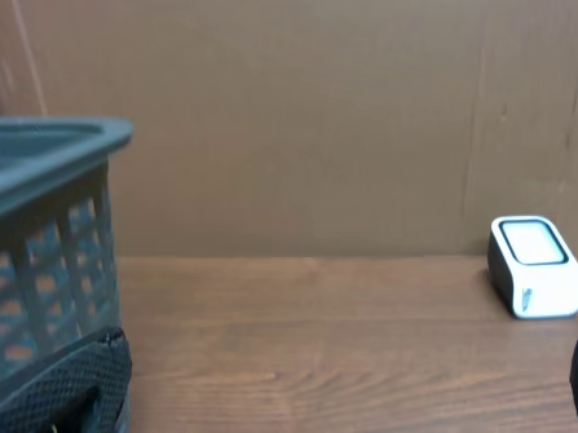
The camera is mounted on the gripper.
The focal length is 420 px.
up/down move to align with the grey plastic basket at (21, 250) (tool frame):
down: 1.6 in
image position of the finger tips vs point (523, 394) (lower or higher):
higher
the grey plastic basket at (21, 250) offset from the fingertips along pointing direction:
4.1 in
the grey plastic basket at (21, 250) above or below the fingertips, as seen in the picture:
above
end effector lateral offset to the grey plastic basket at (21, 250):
left: 6.3 in
